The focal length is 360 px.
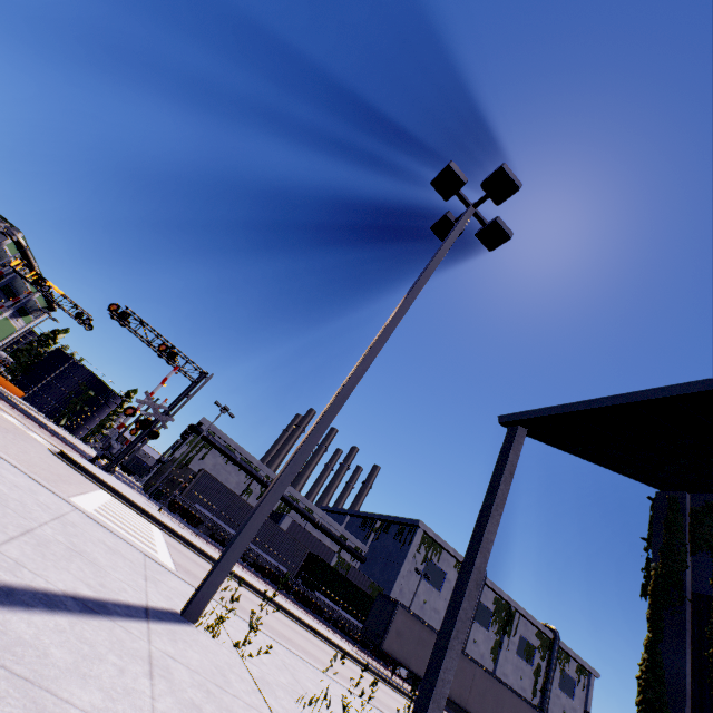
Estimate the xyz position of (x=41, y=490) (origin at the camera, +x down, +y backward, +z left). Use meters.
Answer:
(1.88, -5.00, 4.41)

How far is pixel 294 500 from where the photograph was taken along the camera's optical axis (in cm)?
5081

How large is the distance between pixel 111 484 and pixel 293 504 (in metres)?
36.4

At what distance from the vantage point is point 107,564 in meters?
3.81

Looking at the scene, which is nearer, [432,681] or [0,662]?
[0,662]

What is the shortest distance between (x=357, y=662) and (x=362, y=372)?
20.0 meters

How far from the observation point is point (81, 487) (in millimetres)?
10906

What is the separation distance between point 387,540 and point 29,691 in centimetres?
5679

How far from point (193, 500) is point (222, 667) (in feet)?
100

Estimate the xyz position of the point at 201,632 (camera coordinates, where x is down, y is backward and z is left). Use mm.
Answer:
(2935, -3795, 1654)

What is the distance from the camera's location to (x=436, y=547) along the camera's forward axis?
161ft

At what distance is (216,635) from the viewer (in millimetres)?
4090

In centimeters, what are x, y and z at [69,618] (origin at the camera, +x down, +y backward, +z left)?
(160, -217, 175)

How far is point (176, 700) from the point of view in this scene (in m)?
2.13

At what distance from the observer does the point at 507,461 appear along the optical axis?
21.8ft

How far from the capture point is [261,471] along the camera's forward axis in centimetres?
4953

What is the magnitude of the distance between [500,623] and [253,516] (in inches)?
2464

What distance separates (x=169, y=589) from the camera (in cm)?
463

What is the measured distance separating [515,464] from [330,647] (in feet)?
54.7

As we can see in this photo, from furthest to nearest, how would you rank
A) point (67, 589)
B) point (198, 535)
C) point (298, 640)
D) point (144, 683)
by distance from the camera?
1. point (198, 535)
2. point (298, 640)
3. point (67, 589)
4. point (144, 683)

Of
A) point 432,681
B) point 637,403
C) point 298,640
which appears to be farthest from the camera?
point 298,640

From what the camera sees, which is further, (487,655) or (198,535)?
(487,655)

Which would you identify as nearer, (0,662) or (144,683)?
(0,662)
